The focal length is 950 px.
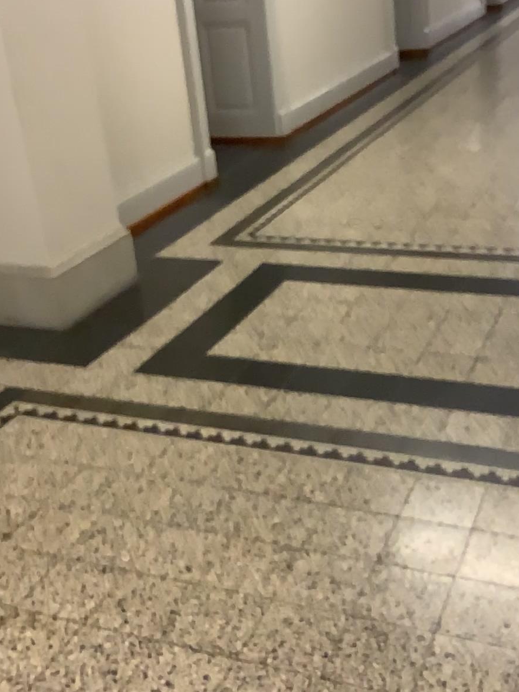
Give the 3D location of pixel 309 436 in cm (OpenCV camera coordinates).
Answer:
(16, 29, 304)

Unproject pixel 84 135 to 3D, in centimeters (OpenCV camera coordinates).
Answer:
(-74, -89, 405)

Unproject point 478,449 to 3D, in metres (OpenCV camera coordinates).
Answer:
(0.66, 0.31, 2.86)

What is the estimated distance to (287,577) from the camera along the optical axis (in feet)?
7.91

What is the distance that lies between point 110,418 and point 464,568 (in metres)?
1.39

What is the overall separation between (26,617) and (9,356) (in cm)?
164

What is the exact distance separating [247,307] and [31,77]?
1269 millimetres

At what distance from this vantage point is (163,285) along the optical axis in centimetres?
439

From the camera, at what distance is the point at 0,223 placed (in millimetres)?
3946

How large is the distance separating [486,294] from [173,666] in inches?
91.2

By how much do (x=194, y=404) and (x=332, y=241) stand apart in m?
1.69

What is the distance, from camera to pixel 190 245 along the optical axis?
4841mm

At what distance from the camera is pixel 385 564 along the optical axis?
2419 mm

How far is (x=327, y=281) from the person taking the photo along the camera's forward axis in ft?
13.9

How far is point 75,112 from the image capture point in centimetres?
398

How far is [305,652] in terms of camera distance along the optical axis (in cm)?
216

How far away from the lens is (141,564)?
2.51m
